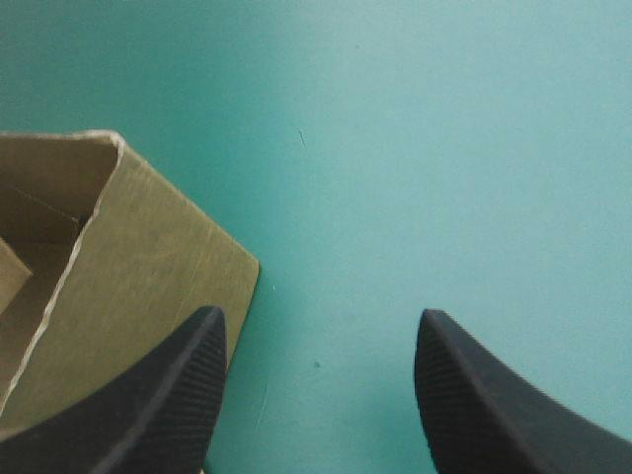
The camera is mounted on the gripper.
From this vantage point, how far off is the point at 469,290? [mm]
321 mm
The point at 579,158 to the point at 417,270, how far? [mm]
137 mm
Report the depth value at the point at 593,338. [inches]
11.8 in
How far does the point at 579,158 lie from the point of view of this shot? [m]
0.340 m
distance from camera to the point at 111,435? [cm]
6.7 cm
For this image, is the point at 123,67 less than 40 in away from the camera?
yes
